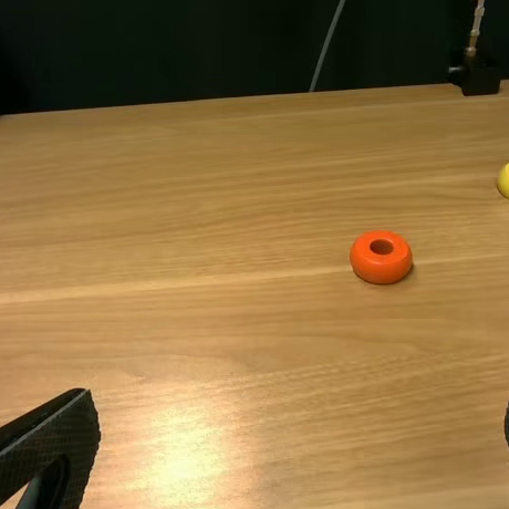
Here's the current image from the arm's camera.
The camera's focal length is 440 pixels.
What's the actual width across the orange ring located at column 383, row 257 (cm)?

~4.2 cm.

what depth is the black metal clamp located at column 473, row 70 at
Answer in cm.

~53.4 cm.

